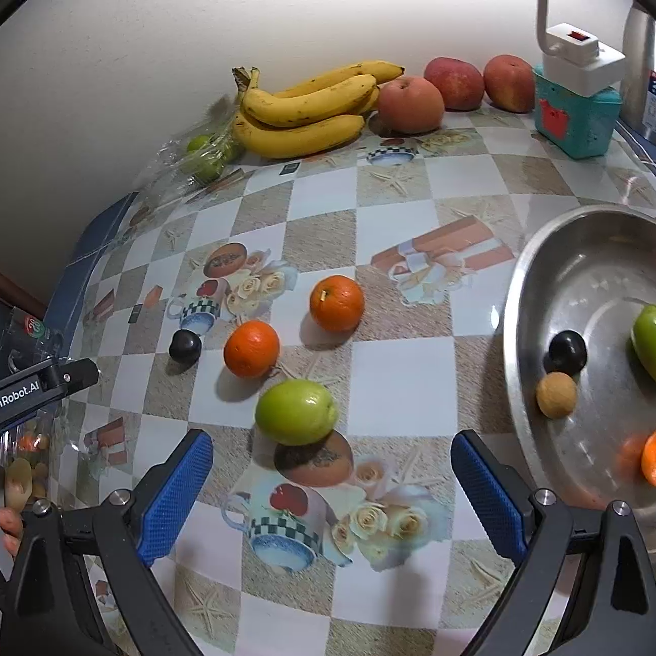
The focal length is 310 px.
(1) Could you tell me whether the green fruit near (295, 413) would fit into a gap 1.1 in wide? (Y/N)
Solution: N.
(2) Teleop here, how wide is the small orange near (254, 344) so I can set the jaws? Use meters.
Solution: Around 0.040 m, I'd say.
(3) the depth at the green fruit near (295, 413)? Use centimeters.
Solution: Maybe 16.4 cm.
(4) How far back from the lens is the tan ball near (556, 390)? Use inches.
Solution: Close to 5.1 in.
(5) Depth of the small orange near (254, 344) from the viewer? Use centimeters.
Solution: It's roughly 19.1 cm from the lens.
